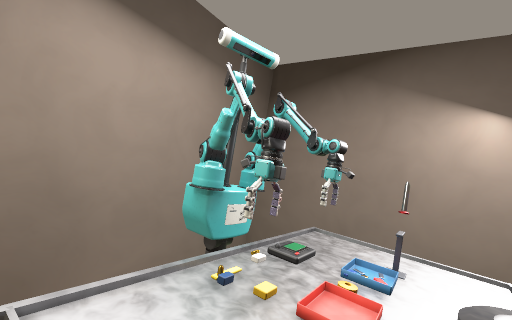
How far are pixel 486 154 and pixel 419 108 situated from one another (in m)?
0.616

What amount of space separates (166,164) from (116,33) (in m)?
1.018

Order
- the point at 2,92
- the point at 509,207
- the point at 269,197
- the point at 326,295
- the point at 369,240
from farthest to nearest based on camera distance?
the point at 269,197, the point at 369,240, the point at 509,207, the point at 2,92, the point at 326,295

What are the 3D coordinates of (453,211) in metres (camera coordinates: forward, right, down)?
(2.039, 1.617, 0.422)

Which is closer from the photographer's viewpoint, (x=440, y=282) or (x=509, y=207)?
(x=440, y=282)

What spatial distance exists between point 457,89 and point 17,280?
11.208ft

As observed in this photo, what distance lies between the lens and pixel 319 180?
8.943 feet

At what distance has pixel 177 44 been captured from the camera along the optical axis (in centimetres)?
208.6

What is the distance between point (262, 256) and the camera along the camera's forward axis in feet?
2.766

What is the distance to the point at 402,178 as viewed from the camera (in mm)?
2275

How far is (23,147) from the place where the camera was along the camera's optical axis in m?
1.389

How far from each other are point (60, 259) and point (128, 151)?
806mm

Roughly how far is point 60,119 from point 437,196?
2843 mm

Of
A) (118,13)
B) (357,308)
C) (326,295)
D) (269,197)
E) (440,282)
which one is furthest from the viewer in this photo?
(269,197)

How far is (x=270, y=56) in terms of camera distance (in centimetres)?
139.1

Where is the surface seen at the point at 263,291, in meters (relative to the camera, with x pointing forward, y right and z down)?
(0.602, 0.018, 0.318)

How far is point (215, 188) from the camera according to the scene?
3.761 feet

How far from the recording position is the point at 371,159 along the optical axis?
2.446 m

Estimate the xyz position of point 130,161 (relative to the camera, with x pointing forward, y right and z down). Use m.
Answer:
(1.881, -0.947, 0.011)

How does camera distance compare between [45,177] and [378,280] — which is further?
[45,177]

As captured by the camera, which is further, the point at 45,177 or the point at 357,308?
the point at 45,177

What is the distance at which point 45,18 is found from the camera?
1402 mm

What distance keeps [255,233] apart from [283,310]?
2621 mm
